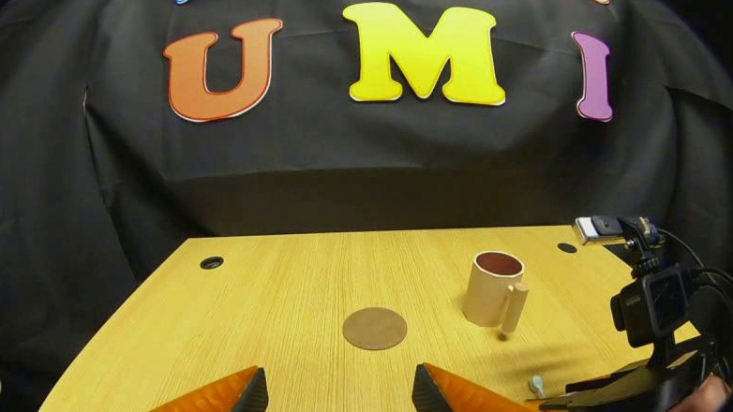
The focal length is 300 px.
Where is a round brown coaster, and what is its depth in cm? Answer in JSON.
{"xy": [374, 325], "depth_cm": 38.3}
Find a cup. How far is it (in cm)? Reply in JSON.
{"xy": [495, 297], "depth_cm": 34.1}
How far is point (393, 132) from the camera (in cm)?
58.7
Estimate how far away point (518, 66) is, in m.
0.477
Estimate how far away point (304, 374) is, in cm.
31.1
